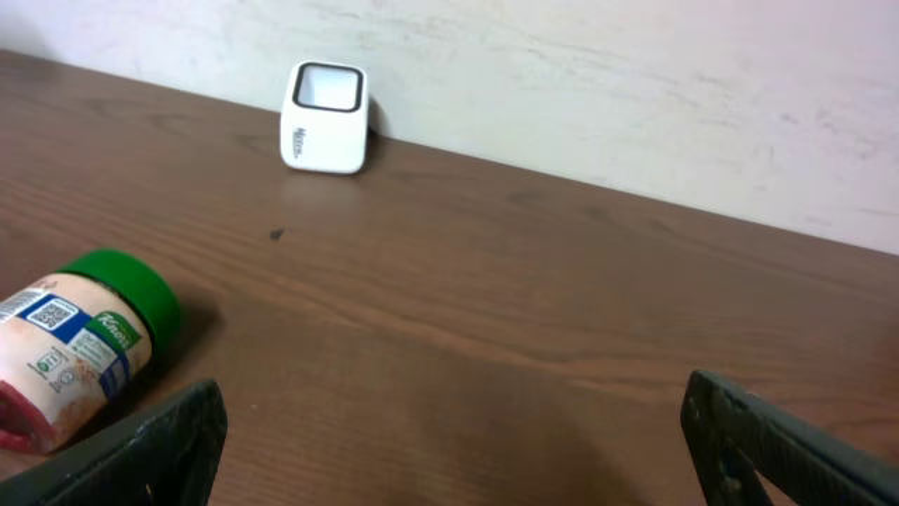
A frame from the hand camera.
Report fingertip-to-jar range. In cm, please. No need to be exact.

Straight-line range from the fingertips to the jar: 20 centimetres.

